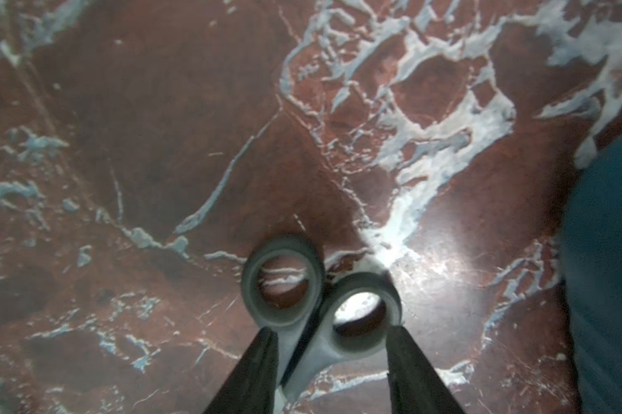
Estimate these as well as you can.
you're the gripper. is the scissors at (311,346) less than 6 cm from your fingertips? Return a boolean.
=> True
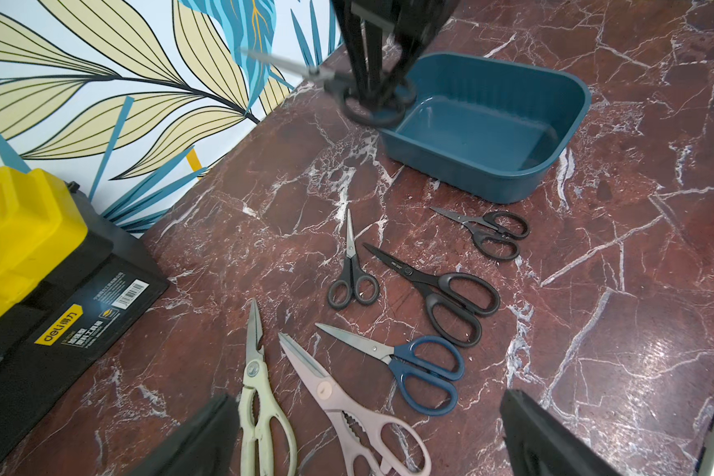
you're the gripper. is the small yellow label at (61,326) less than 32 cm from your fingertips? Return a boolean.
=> False
